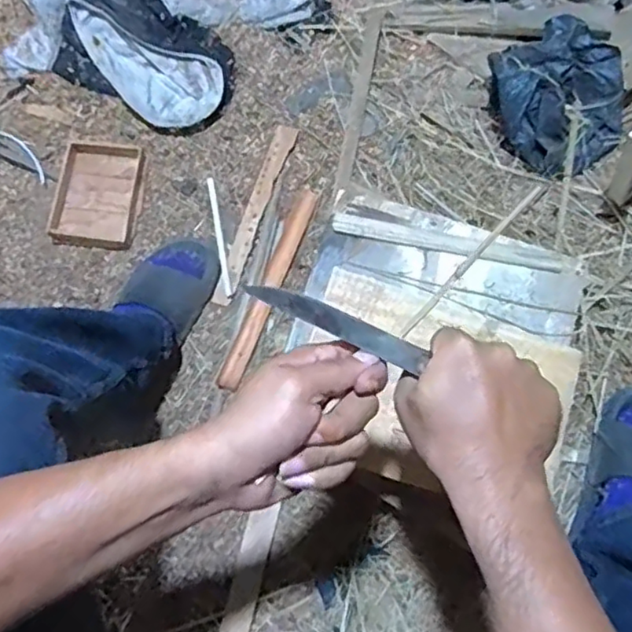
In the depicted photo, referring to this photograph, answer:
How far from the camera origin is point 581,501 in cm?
84.2

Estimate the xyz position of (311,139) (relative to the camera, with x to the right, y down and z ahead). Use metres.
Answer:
(-0.006, -0.285, 0.988)

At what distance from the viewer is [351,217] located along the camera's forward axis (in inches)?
28.72

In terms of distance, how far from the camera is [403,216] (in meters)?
0.732

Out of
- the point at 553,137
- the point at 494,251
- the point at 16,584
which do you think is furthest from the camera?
the point at 553,137

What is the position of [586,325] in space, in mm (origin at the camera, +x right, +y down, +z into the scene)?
(390, 14, 877)

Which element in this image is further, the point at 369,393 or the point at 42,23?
the point at 42,23

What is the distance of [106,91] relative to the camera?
100.9 centimetres

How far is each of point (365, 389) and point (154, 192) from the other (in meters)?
0.737

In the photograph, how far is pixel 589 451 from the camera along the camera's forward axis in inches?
33.74

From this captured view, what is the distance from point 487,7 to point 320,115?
34.7cm

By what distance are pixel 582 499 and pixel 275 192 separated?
0.634 m

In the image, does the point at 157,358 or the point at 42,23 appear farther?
the point at 42,23

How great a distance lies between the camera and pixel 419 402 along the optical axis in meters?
0.386

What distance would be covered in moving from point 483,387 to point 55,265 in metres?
0.801

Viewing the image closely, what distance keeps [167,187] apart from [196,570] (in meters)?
0.574

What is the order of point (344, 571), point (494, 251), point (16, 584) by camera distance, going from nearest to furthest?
point (16, 584), point (494, 251), point (344, 571)

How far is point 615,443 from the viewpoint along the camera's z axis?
850 mm

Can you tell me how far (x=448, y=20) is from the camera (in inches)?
40.46

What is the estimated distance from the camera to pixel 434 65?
3.381 feet

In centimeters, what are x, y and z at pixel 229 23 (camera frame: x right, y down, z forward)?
(-13.9, -47.3, 98.8)

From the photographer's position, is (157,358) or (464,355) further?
(157,358)

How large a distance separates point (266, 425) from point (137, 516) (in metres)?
0.091
